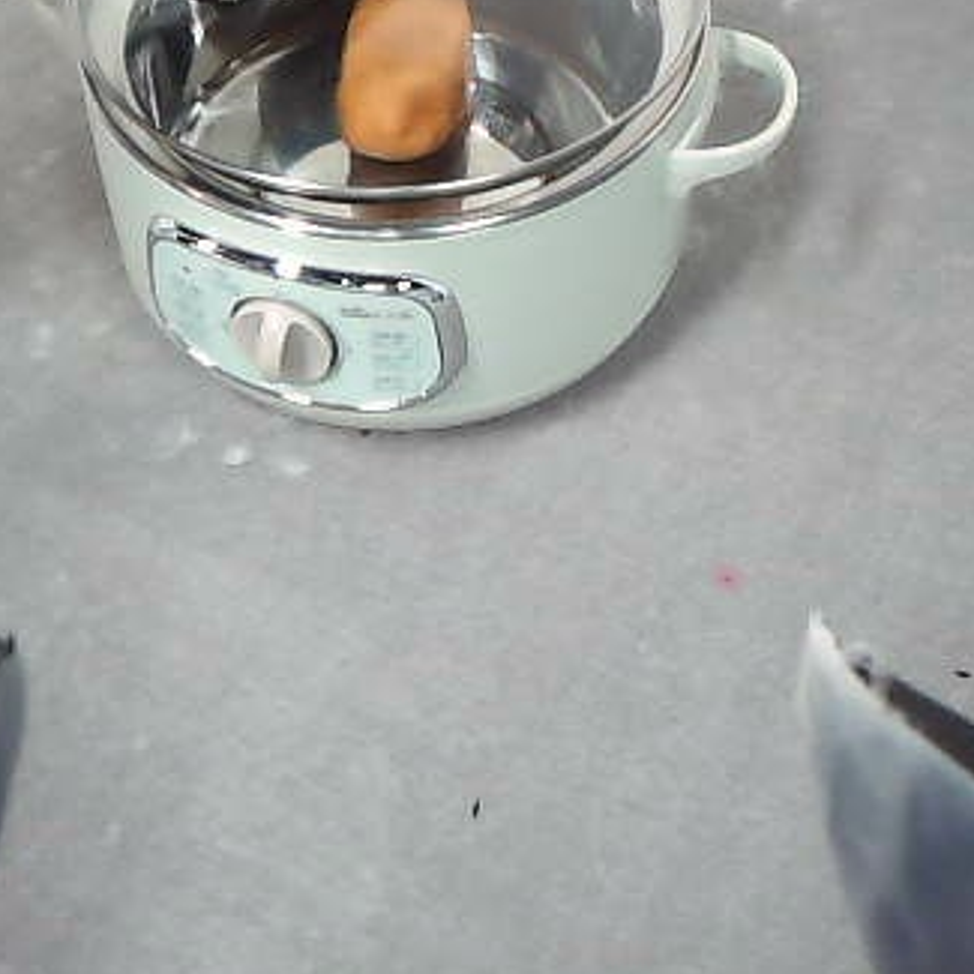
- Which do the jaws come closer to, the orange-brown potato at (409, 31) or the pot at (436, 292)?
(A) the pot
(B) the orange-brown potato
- A
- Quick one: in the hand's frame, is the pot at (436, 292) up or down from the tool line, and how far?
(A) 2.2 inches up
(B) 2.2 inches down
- B
